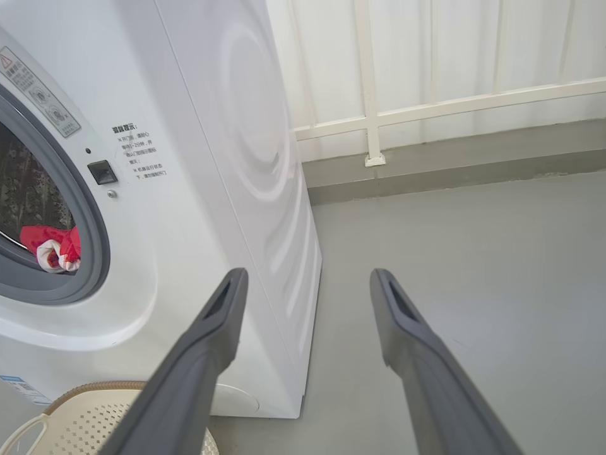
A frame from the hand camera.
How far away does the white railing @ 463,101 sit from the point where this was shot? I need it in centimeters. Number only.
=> 110.8
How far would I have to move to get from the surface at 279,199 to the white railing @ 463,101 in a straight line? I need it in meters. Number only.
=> 0.914
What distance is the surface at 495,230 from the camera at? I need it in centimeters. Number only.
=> 85.3
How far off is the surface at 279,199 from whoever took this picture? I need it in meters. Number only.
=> 0.530
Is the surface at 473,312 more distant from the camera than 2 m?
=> no
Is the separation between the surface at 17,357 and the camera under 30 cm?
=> no
